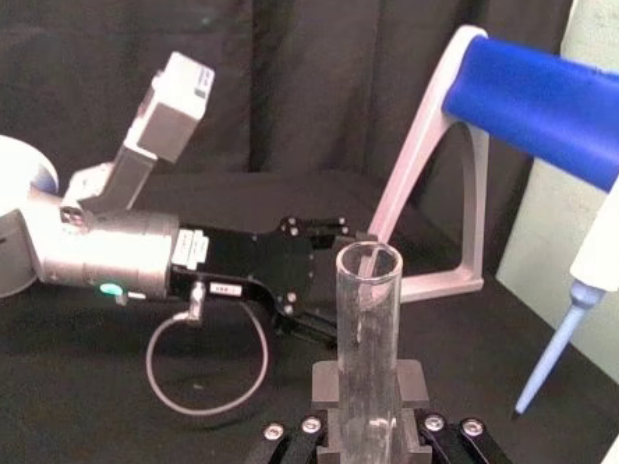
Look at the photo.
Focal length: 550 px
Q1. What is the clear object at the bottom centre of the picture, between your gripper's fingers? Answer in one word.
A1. Tube

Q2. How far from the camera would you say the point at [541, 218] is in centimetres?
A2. The camera is 96.5 cm from the point at [541, 218].

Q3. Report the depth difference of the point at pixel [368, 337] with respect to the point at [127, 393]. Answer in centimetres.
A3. Looks like -29.0 cm.

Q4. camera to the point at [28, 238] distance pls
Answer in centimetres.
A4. The depth is 34.8 cm.

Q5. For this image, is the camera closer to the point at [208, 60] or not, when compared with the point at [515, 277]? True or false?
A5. True.

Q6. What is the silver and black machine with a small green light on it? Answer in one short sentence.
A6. It is another robot arm with a gripper.

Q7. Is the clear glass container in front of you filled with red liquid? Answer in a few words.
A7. No, it isn't.

